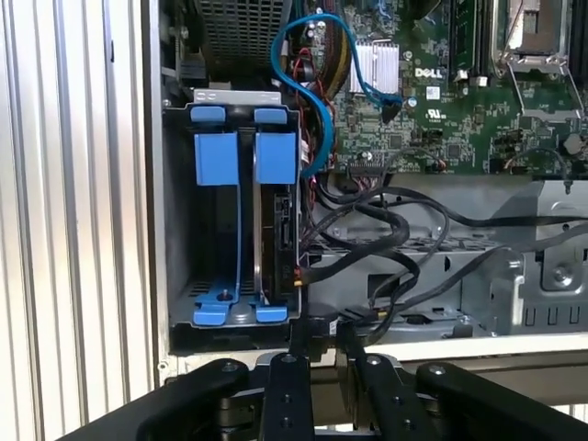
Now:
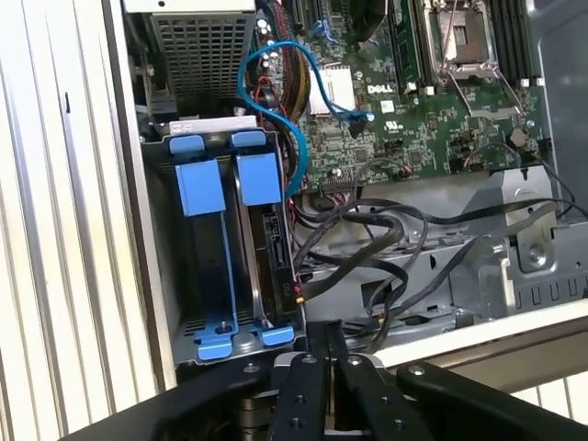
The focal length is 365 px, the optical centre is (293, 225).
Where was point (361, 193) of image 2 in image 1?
[390, 180]
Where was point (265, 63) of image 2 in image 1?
[309, 33]
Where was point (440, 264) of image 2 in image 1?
[454, 267]
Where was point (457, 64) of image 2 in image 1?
[521, 55]
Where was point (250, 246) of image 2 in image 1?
[258, 223]
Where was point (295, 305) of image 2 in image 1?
[292, 288]
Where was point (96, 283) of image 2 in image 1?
[120, 231]
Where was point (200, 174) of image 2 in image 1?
[218, 145]
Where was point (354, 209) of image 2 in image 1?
[378, 195]
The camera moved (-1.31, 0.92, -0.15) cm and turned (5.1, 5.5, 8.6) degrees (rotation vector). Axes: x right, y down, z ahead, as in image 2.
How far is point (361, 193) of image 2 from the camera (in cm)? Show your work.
Same point in image 1: (390, 180)
Lens distortion: small
Without the rotation = (390, 180) rotated by (-5.1, -5.5, -8.6) degrees = (348, 202)
Shift in x = 348 - 361 = -13 px
Pixels from centre = 348 - 293 = 55 px
Depth = (focal length * move right - pixels from centre * move ahead) / shift = (365 * (-1.31) - 55 * (-0.15)) / (-13) = (-478.15 - (-8.25)) / (-13) = -469.9 / (-13) = 36.1 cm
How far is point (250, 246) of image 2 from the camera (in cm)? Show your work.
Same point in image 1: (258, 223)
Lens distortion: small
Without the rotation = (258, 223) rotated by (-5.1, -5.5, -8.6) degrees = (225, 264)
Shift in x = 225 - 250 = -25 px
Pixels from centre = 225 - 293 = -68 px
Depth = (focal length * move right - pixels from centre * move ahead) / shift = (365 * (-1.31) - (-68) * (-0.15)) / (-25) = (-478.15 - 10.2) / (-25) = -488.35 / (-25) = 19.5 cm
